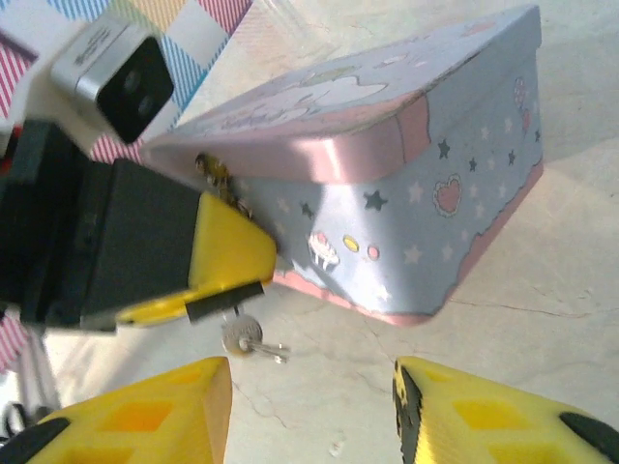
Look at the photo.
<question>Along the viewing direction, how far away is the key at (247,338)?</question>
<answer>The range from the camera to the key at (247,338) is 157 millimeters.</answer>
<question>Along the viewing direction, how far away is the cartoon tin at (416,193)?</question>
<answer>The range from the camera to the cartoon tin at (416,193) is 114 millimeters.</answer>
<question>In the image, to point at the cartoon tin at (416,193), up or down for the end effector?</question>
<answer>To line up on the cartoon tin at (416,193), the camera view shows the gripper should go up.</answer>
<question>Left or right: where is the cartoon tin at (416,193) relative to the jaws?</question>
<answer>To reach the cartoon tin at (416,193), the hand has to go right.</answer>
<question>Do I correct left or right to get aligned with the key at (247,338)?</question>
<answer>To line up with the key at (247,338), the gripper must shift left.</answer>
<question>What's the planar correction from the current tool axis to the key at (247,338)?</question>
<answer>To center the key at (247,338) on the tool axis, the gripper moves 26 millimeters left and 36 millimeters down.</answer>
